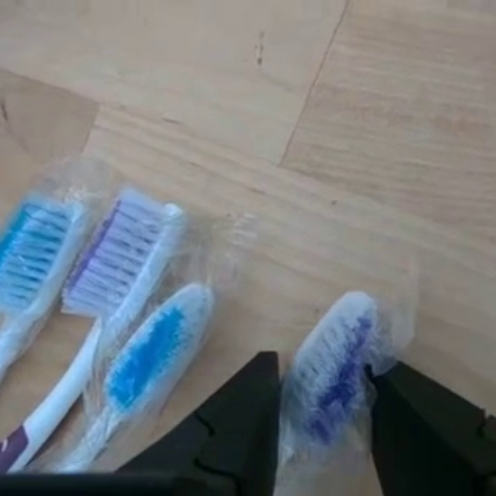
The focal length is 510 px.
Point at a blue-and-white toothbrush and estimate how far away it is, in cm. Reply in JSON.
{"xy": [152, 360], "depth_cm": 11.3}
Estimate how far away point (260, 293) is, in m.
0.116
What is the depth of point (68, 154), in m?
0.131
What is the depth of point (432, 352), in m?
0.107
